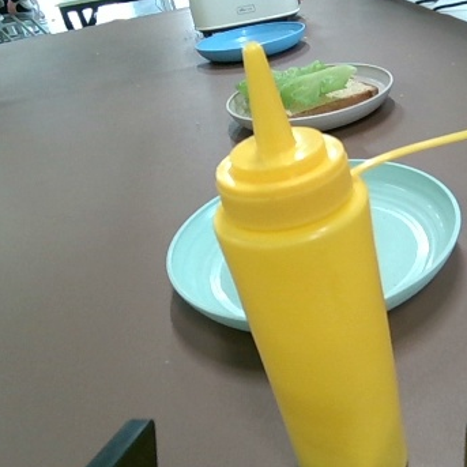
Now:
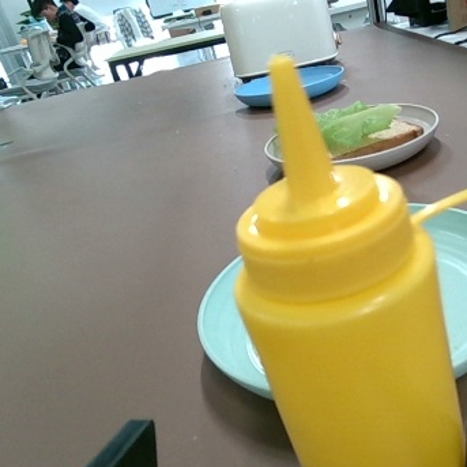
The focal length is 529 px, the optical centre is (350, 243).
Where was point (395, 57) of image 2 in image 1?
[356, 15]
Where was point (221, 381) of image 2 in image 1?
[190, 315]
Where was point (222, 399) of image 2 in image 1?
[191, 331]
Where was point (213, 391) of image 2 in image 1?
[182, 324]
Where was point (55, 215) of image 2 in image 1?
[18, 167]
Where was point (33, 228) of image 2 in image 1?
out of view
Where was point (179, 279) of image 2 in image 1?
[146, 228]
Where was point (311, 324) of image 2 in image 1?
[261, 240]
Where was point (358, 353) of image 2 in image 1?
[295, 262]
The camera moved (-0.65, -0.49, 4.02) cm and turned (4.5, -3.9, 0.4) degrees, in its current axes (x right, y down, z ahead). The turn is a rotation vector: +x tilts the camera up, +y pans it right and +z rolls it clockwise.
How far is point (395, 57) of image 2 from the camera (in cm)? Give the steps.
Same point in image 1: (356, 15)
Lens distortion: small
Corrected for the turn = (356, 15) rotated by (-4.5, 3.9, -0.4) degrees = (390, 62)
Shift in x = 390 - 395 = -5 px, too small to triangulate
Estimated depth ~ 109.0 cm
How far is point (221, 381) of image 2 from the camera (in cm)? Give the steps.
Same point in image 1: (190, 315)
Lens distortion: small
Corrected for the turn = (190, 315) rotated by (-4.5, 3.9, -0.4) degrees = (227, 357)
Shift in y = 357 - 381 = -24 px
Pixels from centre = 357 - 243 = 114 px
Depth = (focal length * move down - pixels from centre * move ahead) / shift = (529 * (-0.49) - 114 * 4.02) / (-24) = (-259.21 - 458.28) / (-24) = -717.49 / (-24) = 29.9 cm
